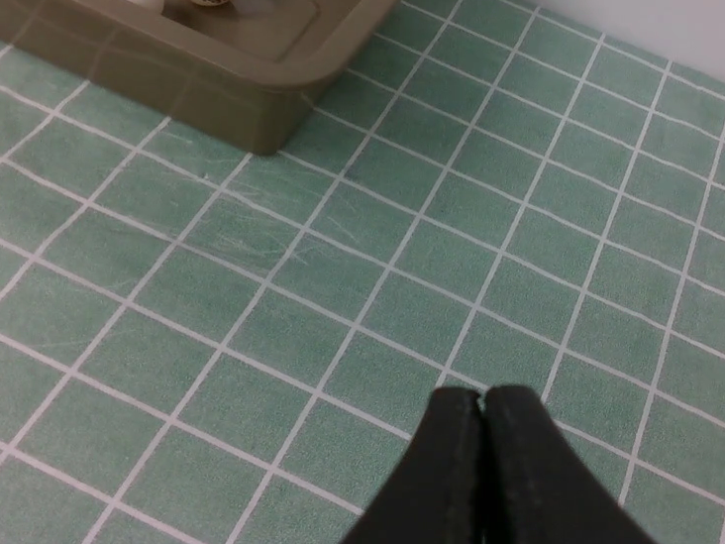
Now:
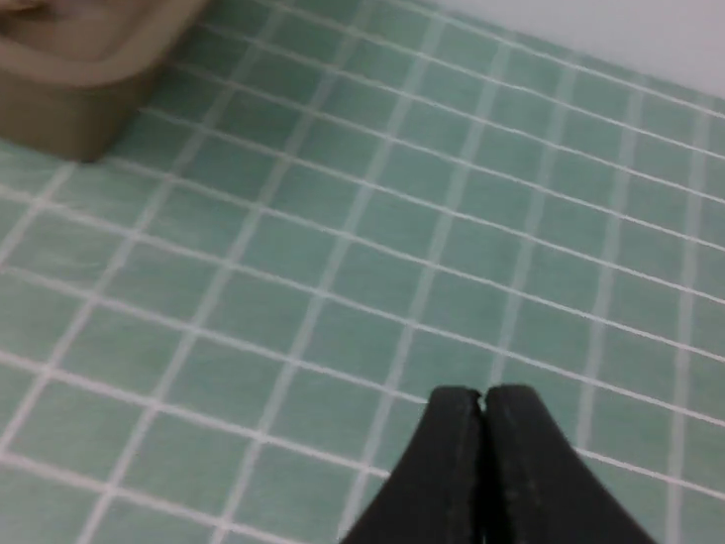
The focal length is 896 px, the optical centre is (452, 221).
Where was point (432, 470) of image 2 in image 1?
on the gripper
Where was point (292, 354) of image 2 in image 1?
[446, 363]
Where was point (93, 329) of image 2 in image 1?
[263, 313]
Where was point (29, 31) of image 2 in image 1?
[214, 27]
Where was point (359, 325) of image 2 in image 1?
[509, 342]
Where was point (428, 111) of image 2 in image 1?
[587, 137]
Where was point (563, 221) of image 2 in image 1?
[717, 261]
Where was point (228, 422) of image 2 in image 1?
[380, 421]
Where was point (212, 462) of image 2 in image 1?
[364, 458]
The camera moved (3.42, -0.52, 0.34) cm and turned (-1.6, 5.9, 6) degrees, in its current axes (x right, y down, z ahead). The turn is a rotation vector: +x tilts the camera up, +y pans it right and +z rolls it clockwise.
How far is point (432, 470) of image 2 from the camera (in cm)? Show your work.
Same point in image 1: it moves with the camera, so can't triangulate
Estimated depth ≈ 9.2 cm
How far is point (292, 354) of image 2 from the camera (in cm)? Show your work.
Same point in image 1: (446, 363)
Lens distortion: small
Corrected for the turn = (446, 363) rotated by (1.6, -5.9, -6) degrees = (367, 343)
Disparity in x = 367 - 292 = 75 px
Pixels from centre = 367 - 452 = -85 px
Depth = (focal length * move right - pixels from centre * move ahead) / disparity = (896 * 3.42 - (-85) * 0.34) / 75 = (3064.32 - (-28.9)) / 75 = 3093.22 / 75 = 41.2 cm
